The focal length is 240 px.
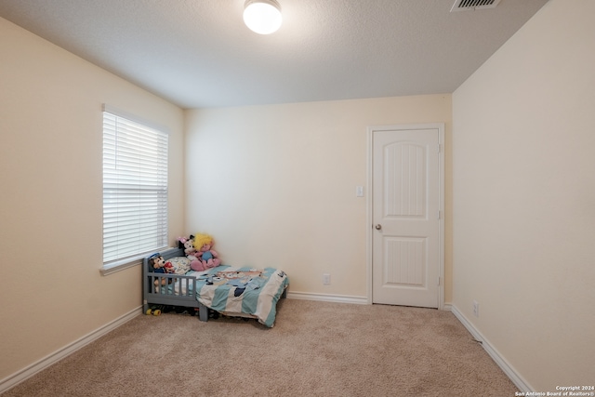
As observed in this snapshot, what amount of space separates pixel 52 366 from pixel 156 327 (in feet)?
2.34

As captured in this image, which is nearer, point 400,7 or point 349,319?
point 400,7

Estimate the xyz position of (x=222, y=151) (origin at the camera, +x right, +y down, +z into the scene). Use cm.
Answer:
(-100, -63, 320)

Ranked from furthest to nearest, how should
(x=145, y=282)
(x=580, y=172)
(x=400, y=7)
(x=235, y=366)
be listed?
(x=145, y=282), (x=235, y=366), (x=400, y=7), (x=580, y=172)

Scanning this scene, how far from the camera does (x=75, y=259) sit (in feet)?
6.50

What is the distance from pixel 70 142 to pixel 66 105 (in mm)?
293

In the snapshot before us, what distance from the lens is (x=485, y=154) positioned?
6.75 ft

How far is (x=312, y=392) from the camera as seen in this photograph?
5.12 feet

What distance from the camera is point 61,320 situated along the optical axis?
188 centimetres

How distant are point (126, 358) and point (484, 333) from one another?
9.55 ft

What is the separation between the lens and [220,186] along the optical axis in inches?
127

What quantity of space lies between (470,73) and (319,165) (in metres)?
1.72

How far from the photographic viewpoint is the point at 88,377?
1.68m

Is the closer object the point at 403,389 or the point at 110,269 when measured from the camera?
the point at 403,389

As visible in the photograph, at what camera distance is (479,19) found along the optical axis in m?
1.57

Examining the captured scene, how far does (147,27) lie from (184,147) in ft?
5.95

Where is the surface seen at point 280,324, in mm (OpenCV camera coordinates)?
(-171, 1259, 2396)

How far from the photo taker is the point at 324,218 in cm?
299

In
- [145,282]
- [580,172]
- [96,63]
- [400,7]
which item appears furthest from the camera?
[145,282]

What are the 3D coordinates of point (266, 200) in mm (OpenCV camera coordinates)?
(-403, 24, 3117)

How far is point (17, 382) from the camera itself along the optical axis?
1.61 m

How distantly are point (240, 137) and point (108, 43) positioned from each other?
5.07 ft

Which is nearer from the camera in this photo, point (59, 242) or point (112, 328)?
point (59, 242)
